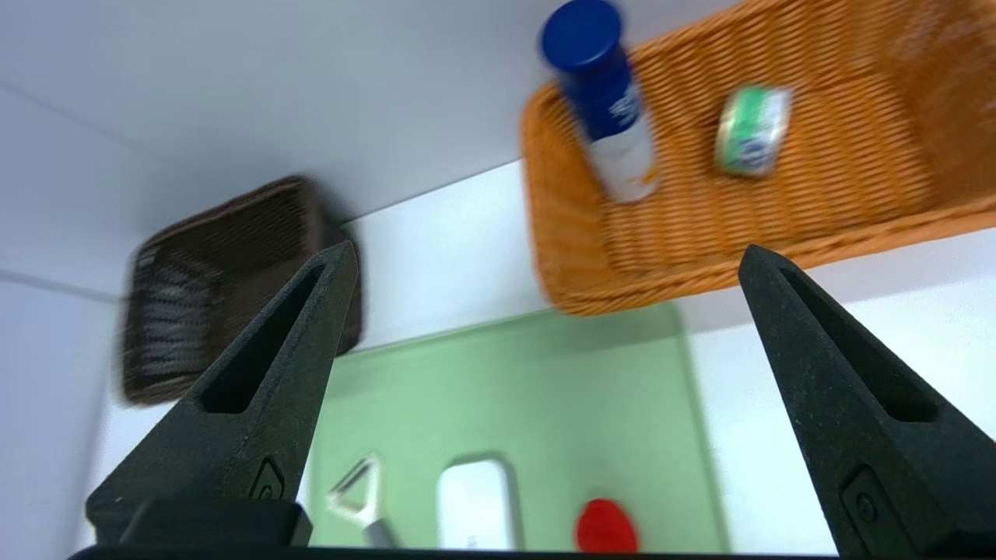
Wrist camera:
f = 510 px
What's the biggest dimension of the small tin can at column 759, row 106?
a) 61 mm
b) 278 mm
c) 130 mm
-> a
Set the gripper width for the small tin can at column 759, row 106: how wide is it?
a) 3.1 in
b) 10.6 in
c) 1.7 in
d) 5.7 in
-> c
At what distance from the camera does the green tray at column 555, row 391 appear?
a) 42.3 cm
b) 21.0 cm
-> a
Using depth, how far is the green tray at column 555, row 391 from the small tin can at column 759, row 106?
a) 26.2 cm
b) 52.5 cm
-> a
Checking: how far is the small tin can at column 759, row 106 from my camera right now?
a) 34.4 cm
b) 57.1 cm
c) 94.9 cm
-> a
